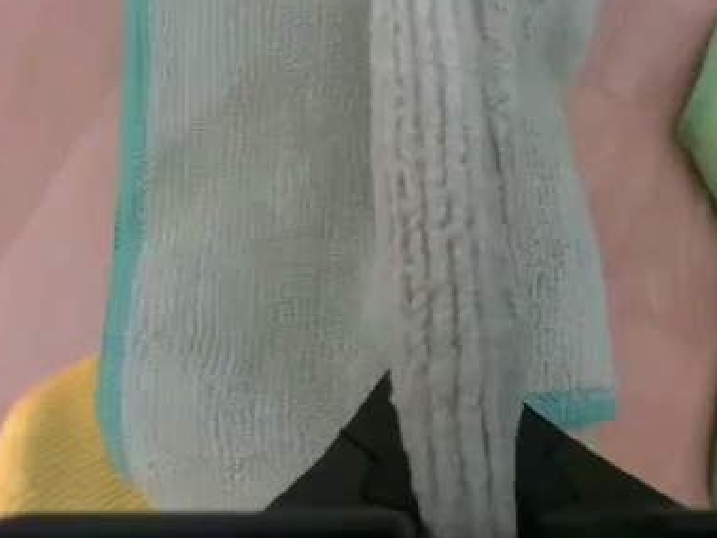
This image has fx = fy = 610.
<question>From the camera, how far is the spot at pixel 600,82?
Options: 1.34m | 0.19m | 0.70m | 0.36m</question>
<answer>0.19m</answer>
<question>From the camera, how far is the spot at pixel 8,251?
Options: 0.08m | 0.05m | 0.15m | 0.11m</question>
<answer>0.15m</answer>
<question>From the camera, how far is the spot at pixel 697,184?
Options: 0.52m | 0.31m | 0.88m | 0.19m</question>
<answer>0.19m</answer>
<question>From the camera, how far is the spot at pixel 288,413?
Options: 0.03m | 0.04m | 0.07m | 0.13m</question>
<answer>0.13m</answer>
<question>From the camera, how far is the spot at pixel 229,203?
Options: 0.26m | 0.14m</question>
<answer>0.14m</answer>
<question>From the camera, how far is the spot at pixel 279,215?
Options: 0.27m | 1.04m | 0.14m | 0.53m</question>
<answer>0.14m</answer>
